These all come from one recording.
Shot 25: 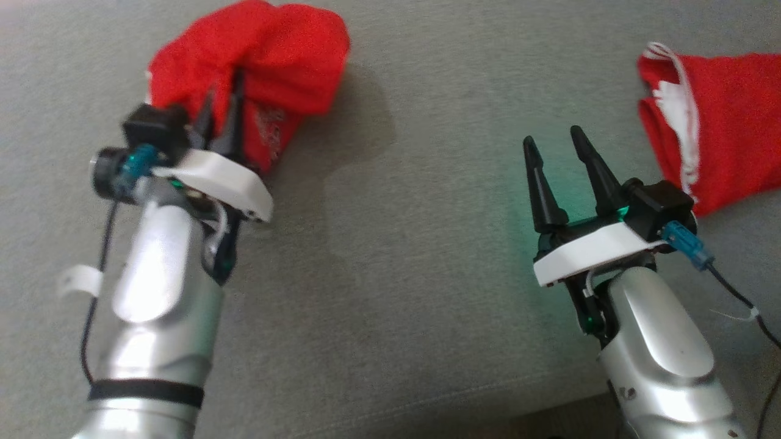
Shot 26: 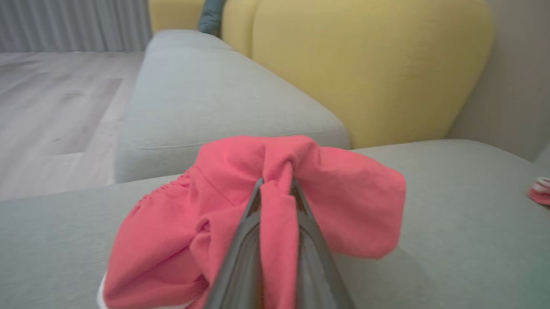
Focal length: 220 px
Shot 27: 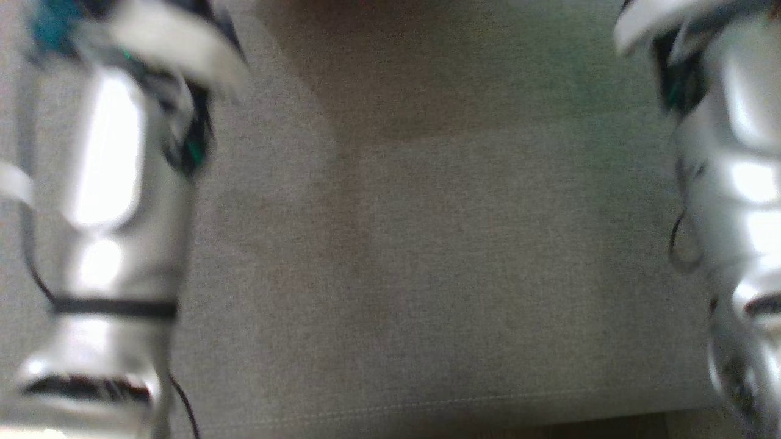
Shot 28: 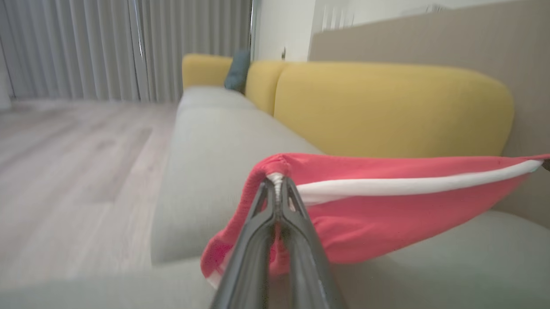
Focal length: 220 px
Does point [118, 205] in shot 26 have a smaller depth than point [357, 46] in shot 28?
Yes.
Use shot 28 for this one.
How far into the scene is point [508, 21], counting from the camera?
~58 centimeters.
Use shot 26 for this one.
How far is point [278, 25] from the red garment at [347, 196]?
~110 centimeters.
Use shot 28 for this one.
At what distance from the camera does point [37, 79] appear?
~261 centimeters.
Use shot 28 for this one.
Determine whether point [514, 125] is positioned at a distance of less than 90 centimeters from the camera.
Yes.
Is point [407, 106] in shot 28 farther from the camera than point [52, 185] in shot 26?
No.
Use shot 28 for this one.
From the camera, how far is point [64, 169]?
~116 centimeters.
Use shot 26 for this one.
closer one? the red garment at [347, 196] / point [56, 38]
The red garment at [347, 196].
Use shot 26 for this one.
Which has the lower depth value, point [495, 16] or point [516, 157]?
Point [516, 157].
